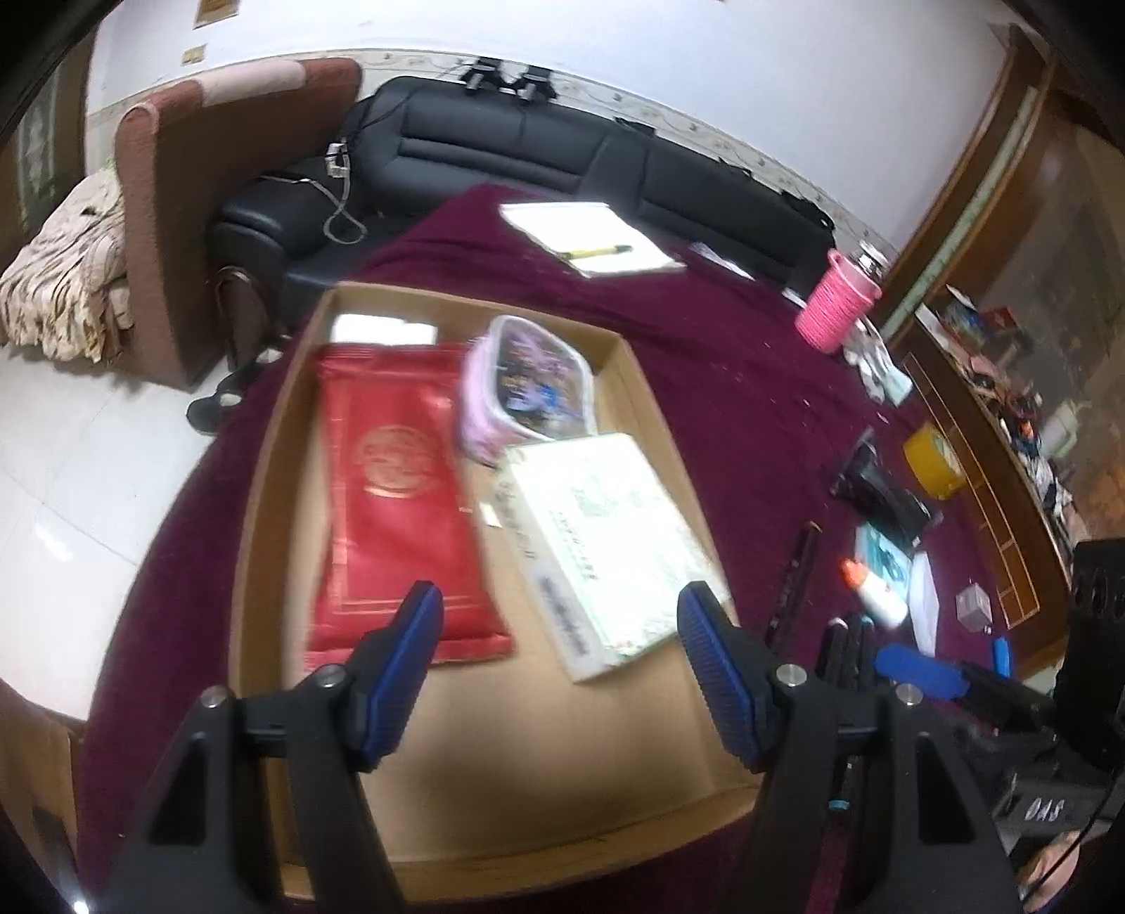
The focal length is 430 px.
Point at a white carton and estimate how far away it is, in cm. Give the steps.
Position in the image: (605, 541)
Opposite edges: (536, 441), (657, 644)
Span in the image = sqrt((657 - 536)^2 + (644 - 441)^2) = 236 px
Physical span: about 10.1 cm
Depth = focal length * physical span / span in the image = 430 * 10.1 / 236 = 18.4 cm
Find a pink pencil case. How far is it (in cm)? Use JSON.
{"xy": [527, 380], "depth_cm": 23.7}
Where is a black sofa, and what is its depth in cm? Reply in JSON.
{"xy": [563, 148], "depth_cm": 107.7}
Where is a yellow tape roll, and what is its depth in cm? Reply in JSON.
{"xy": [931, 460], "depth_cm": 43.6}
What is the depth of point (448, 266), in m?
0.348
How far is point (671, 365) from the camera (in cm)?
37.5
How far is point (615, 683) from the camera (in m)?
0.187
